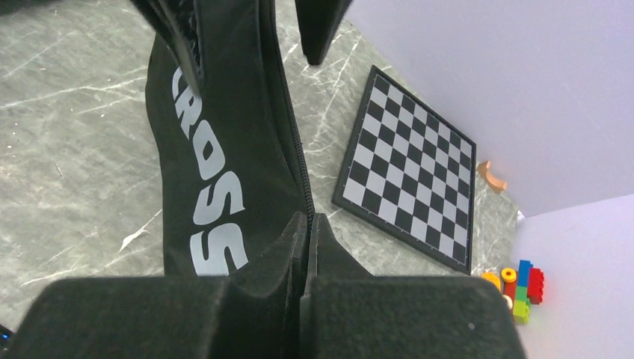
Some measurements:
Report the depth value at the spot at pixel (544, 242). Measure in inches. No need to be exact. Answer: I'd estimate 29 in.
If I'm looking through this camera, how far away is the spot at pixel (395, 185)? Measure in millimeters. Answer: Roughly 571 mm from the viewpoint.
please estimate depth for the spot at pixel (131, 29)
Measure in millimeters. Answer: That's 434 mm.
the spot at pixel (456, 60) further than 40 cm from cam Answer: yes
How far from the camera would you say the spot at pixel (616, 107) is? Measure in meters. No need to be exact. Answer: Estimated at 0.56 m.
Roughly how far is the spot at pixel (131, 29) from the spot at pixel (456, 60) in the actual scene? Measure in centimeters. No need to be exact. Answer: Roughly 57 cm in a straight line.
